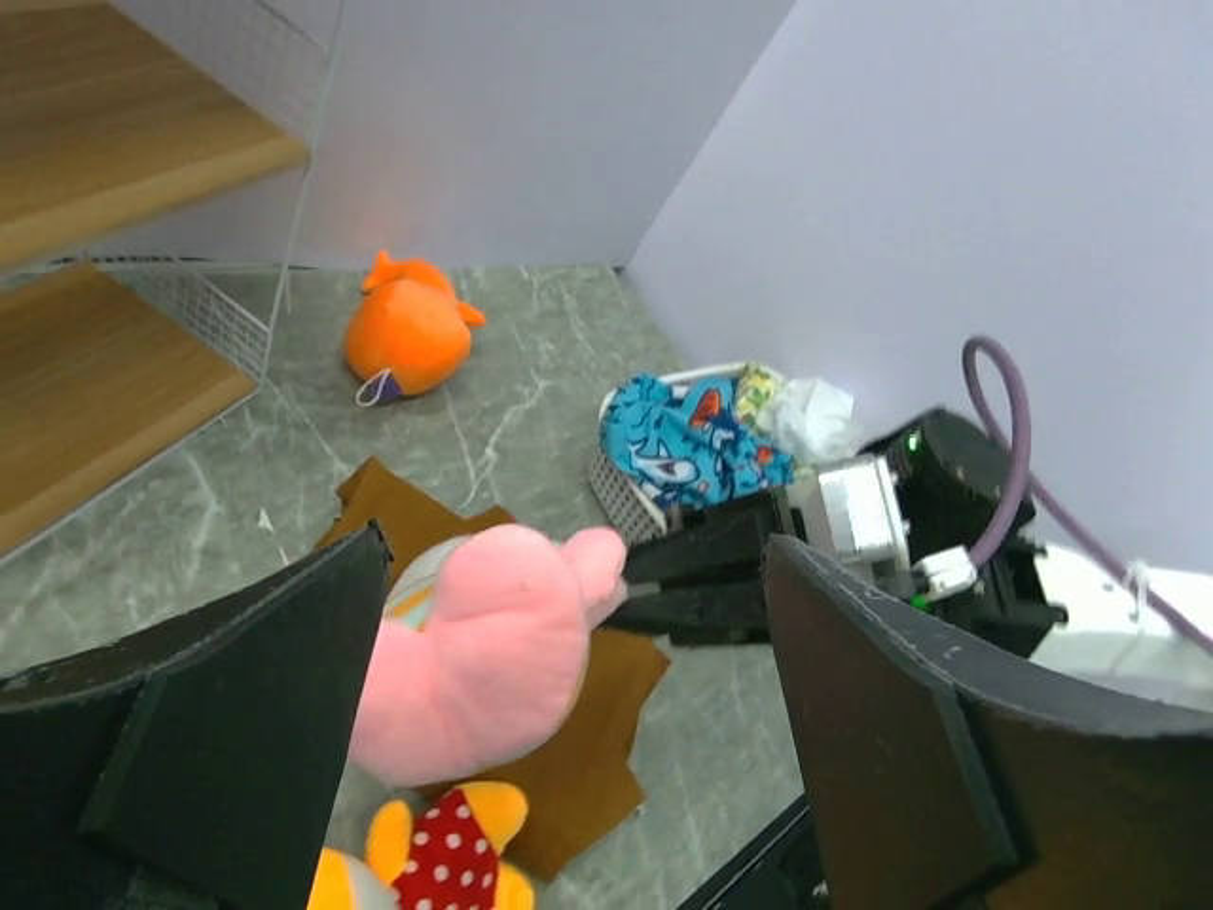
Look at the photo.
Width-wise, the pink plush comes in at 54 mm.
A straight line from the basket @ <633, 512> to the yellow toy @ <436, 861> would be 366 mm long.
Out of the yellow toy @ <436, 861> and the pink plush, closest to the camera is the pink plush.
